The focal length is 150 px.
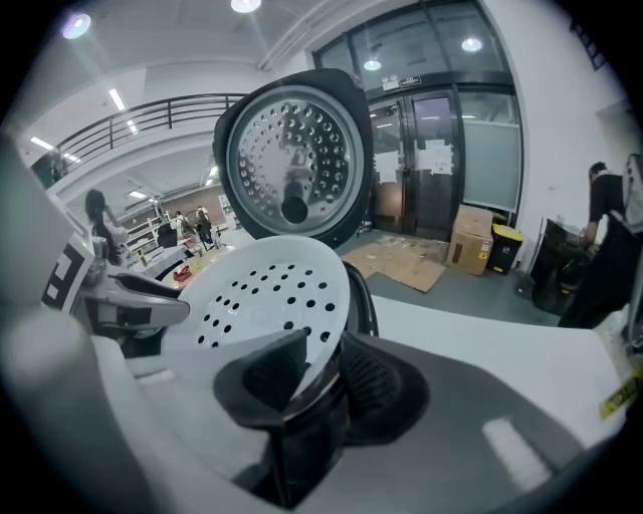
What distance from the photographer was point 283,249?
17.1 centimetres

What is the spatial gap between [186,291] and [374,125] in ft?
10.80

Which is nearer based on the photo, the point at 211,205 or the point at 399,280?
the point at 399,280

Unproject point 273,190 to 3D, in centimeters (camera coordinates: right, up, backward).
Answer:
(-8.3, 11.3, -23.4)

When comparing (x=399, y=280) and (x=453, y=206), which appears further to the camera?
(x=453, y=206)

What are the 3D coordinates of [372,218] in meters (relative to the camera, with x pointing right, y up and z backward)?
(1.038, 0.840, -3.087)

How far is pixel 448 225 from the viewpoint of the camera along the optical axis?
6.741 ft

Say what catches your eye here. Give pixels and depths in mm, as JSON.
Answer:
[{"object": "tray", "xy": [266, 290], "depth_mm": 157}]

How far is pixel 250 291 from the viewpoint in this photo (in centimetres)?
15.9

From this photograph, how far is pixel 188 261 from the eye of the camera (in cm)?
72.2

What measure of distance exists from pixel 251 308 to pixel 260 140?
23.7cm

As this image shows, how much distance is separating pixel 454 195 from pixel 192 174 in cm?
659.7

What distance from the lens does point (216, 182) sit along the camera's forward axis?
5.69m

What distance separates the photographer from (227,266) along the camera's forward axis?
214mm

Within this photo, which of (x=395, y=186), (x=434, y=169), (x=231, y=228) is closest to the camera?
(x=434, y=169)

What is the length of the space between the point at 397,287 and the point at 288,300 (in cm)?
157.3

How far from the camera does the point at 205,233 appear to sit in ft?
11.70

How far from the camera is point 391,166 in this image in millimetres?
2317
